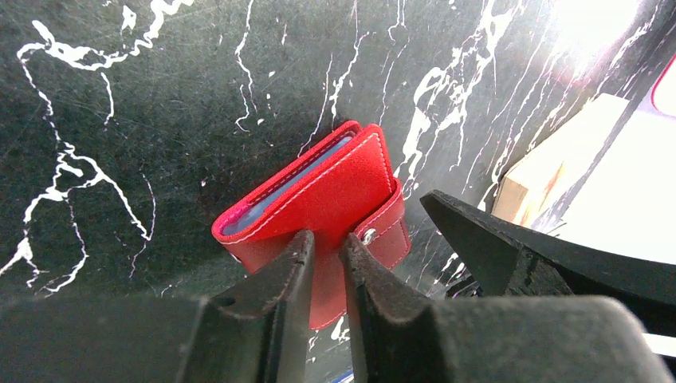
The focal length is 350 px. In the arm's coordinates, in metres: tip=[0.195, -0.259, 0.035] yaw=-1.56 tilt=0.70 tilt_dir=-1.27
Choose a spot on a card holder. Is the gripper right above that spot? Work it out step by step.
Card holder: pixel (332, 195)
Spot straight below the gripper: (323, 233)
Error right in the picture ≈ 0.006 m
Error up in the picture ≈ 0.017 m
Picture right, in the arm's axes = (cos(yaw), sin(yaw)) = (cos(-1.56), sin(-1.56)) = (0.011, -1.000)
Picture up, in the arm's axes = (-sin(yaw), cos(yaw)) = (1.000, 0.011)
Move = error right × picture right + error up × picture up = 0.006 × (0.011, -1.000) + 0.017 × (1.000, 0.011) = (0.017, -0.006) m
Goal = tip + move = (0.195, -0.259) + (0.017, -0.006) = (0.212, -0.265) m
Length of the move = √(0.017² + (-0.006)²) = 0.018 m
Lined up (within 0.02 m)? 0.018 < 0.02, so yes
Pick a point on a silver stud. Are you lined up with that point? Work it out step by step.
Silver stud: pixel (371, 234)
Spot straight below the gripper: (323, 233)
Error right in the picture ≈ 0.025 m
Error up in the picture ≈ -0.013 m
Picture right, in the arm's axes = (cos(yaw), sin(yaw)) = (cos(-1.56), sin(-1.56)) = (0.011, -1.000)
Picture up, in the arm's axes = (-sin(yaw), cos(yaw)) = (1.000, 0.011)
Move = error right × picture right + error up × picture up = 0.025 × (0.011, -1.000) + (-0.013) × (1.000, 0.011) = (-0.013, -0.025) m
Goal = tip + move = (0.195, -0.259) + (-0.013, -0.025) = (0.182, -0.284) m
Length of the move = √((-0.013)² + (-0.025)²) = 0.028 m
Lined up (within 0.02 m)? 0.028 ≥ 0.02, so no
